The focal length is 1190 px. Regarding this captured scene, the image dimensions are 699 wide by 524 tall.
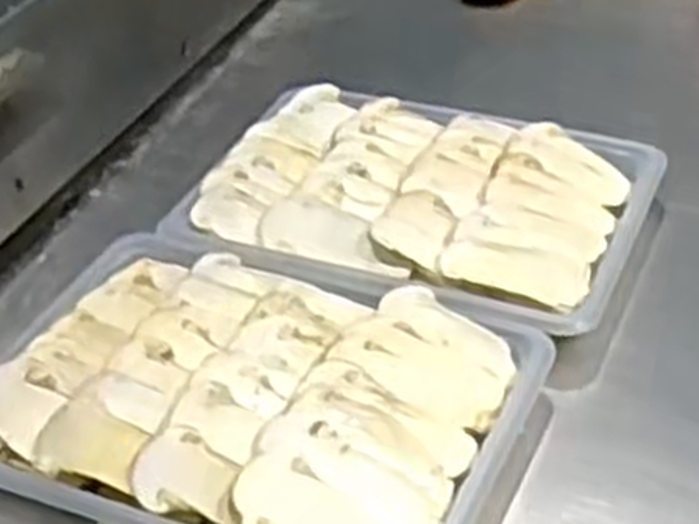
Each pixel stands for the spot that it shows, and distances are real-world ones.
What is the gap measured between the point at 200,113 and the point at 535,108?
0.636 feet

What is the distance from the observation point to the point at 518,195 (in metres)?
0.55

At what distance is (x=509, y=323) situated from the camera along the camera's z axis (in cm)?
48.7

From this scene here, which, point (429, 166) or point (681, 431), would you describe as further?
point (429, 166)

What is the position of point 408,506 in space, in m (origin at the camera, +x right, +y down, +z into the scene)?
(0.021, 0.085, 0.420)

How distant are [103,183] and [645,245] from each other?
0.933 ft

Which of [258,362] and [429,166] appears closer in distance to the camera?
[258,362]

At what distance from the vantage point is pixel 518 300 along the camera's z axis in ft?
1.64

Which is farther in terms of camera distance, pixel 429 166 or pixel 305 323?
pixel 429 166

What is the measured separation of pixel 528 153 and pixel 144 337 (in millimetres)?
205

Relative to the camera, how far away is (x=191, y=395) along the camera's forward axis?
45.1 centimetres

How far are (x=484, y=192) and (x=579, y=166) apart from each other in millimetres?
51

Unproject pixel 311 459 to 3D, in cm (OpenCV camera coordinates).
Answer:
(-1.3, 7.0, 42.6)

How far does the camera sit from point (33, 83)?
695mm

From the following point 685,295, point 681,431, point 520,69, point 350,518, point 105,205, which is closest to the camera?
point 350,518

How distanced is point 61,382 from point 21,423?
0.02m

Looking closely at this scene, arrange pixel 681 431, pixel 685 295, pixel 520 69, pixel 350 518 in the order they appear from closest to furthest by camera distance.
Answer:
1. pixel 350 518
2. pixel 681 431
3. pixel 685 295
4. pixel 520 69

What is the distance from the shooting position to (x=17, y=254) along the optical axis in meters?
0.59

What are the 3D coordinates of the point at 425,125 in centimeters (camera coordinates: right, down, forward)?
(3.9, -7.0, 60.5)

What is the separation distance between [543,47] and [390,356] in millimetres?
329

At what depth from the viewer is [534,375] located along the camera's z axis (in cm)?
46.4

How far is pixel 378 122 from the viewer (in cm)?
60.9

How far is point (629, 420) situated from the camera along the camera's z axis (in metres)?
0.46
